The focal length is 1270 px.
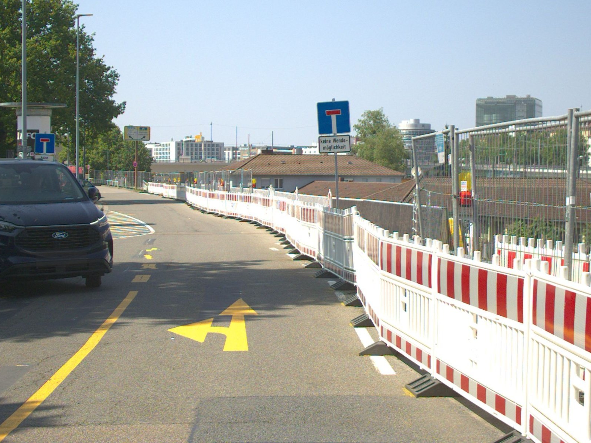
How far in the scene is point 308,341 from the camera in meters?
12.5

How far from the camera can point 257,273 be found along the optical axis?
20.9 meters

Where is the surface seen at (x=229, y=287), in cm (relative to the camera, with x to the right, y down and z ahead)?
(-96, 95, 1841)

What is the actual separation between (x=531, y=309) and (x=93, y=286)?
12.6 meters

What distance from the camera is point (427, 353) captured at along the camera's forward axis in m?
9.78

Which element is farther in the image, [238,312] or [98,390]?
[238,312]

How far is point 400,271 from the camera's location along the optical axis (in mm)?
10736

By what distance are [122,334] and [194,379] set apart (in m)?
3.18

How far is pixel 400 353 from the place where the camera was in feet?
36.3

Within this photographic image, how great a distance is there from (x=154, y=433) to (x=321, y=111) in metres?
15.6

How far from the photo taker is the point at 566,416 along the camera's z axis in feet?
21.2

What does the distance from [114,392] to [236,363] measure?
5.54ft

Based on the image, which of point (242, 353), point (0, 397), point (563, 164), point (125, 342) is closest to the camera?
point (563, 164)

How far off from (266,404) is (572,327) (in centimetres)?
315

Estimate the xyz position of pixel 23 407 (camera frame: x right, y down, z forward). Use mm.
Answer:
(-1953, 1324, 9085)

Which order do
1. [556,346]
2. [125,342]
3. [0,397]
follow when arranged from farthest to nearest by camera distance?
[125,342]
[0,397]
[556,346]

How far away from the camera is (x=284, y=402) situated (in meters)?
8.99

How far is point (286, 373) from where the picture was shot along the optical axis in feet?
34.3

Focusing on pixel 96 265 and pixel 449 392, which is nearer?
pixel 449 392

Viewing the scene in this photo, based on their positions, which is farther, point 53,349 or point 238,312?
point 238,312

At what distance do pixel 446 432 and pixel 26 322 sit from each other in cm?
777

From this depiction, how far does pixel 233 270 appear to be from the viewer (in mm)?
21707

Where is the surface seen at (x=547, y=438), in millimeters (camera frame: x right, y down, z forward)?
(1341, 1151, 6758)
